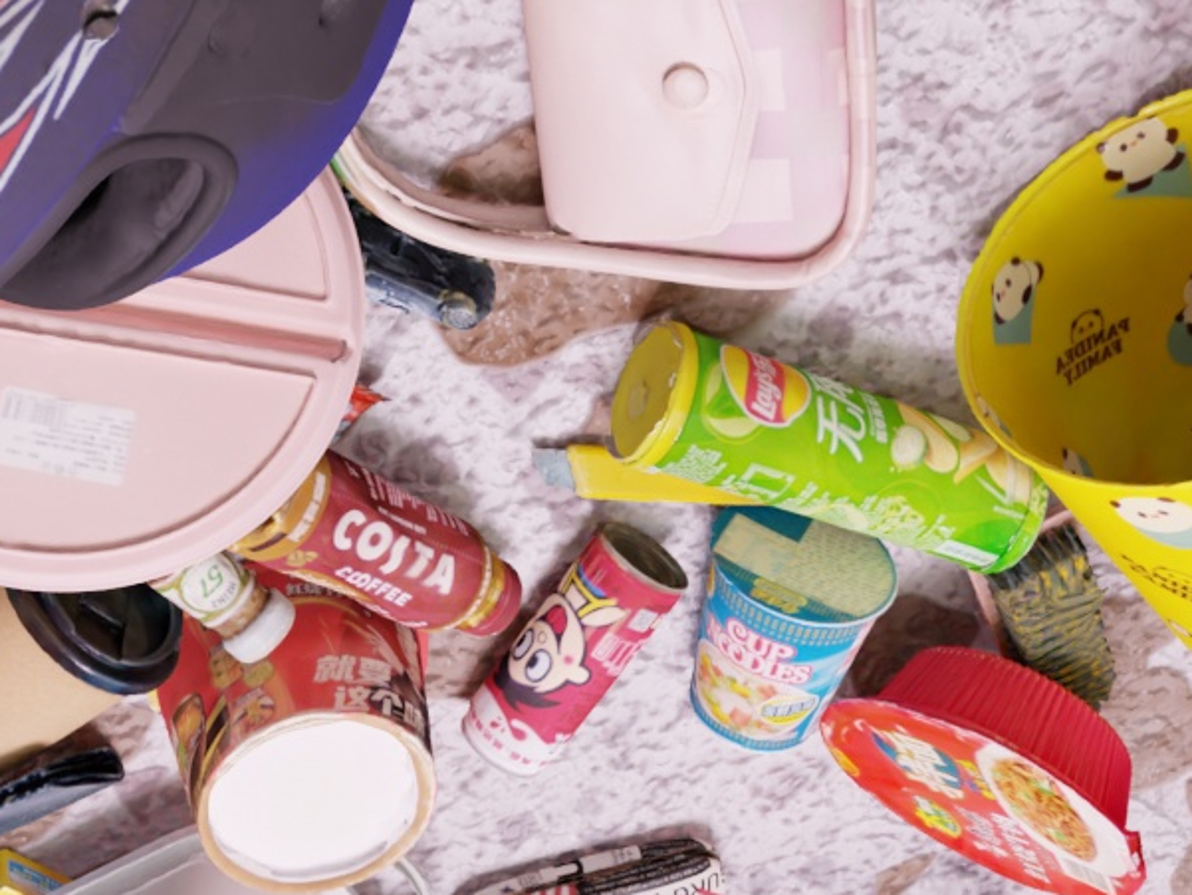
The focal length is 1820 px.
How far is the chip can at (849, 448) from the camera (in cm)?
88.4
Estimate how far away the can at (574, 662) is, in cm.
92.0
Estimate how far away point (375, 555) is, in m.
0.80
